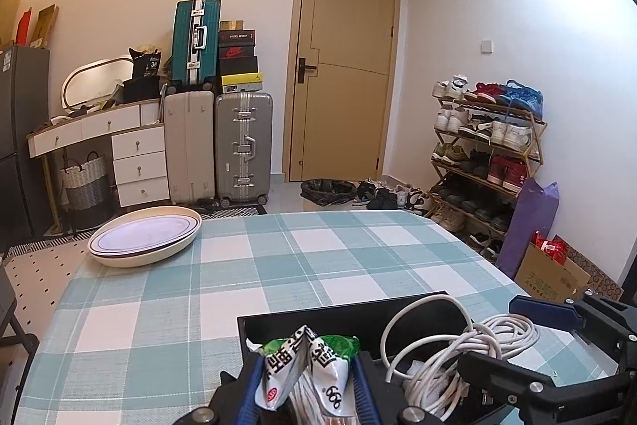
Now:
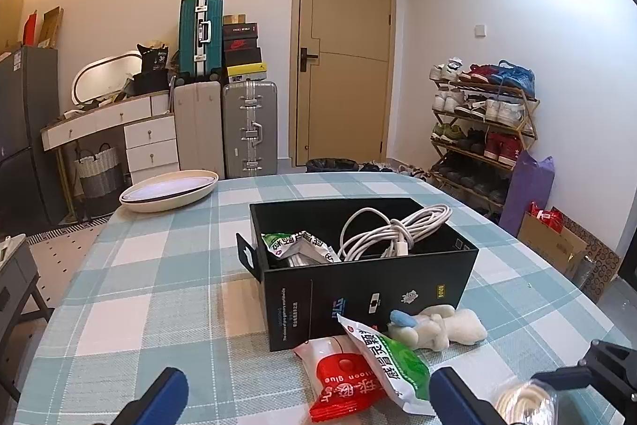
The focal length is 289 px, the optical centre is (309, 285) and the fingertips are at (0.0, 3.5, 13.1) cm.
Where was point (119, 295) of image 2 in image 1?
[84, 405]
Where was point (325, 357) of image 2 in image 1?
out of view
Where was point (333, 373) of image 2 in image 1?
out of view
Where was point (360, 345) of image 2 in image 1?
out of view
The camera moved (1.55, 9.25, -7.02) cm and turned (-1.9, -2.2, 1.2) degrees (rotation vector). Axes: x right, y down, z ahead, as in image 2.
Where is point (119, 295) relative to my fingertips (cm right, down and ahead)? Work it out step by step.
In image 1: (84, 405)
Lens distortion: too large to triangulate
Depth ~ 26.0 cm
Right of the camera ~ -20.4 cm
Down from the camera ~ 1.1 cm
Offset = (right, down, depth) - fingertips = (-20.4, 1.1, 26.0) - (0.0, 3.5, 13.1) = (-20.4, -2.4, 12.9) cm
If I closed now, would that point be between the fingertips? no
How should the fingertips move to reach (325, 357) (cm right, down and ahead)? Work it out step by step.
In image 1: out of view, so can't triangulate
Depth ~ 18.6 cm
Right of the camera = (x - centre x) * depth / focal length = (325 - 309) * 18.6 / 289 = 1.0 cm
Down from the camera = (y - centre y) * depth / focal length = (357 - 285) * 18.6 / 289 = 4.6 cm
Offset = (right, down, depth) - fingertips = (1.0, 4.6, 18.6) - (0.0, 3.5, 13.1) = (1.0, 1.1, 5.5) cm
If I closed now, would that point be between the fingertips? no
